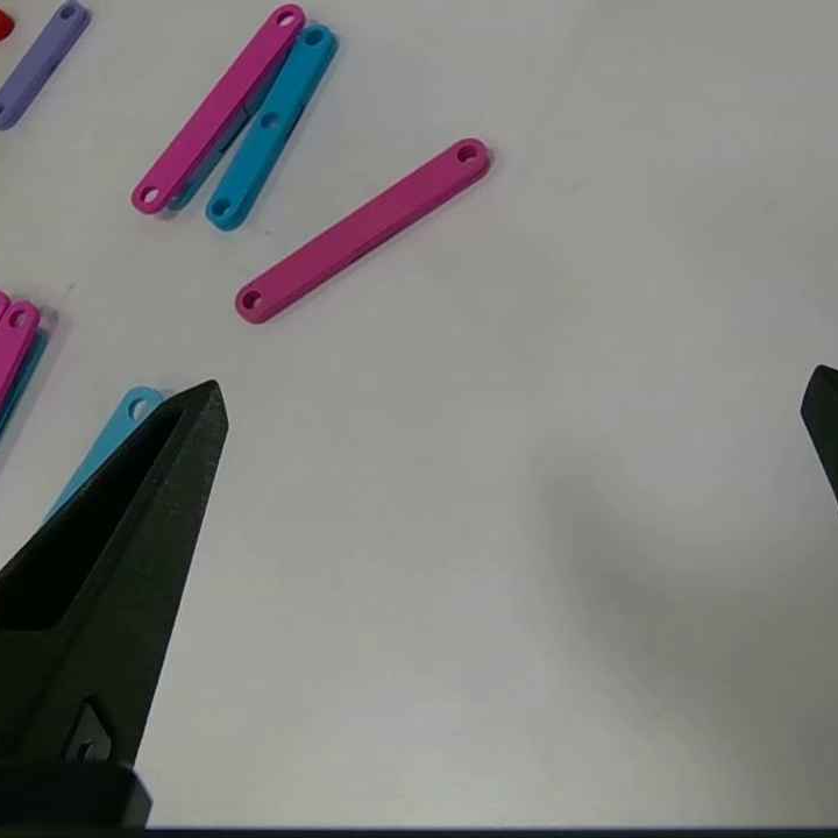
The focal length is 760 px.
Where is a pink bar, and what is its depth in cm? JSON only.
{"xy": [454, 170], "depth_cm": 32.2}
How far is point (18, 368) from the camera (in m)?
0.351
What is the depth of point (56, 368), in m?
0.351
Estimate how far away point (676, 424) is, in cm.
27.1
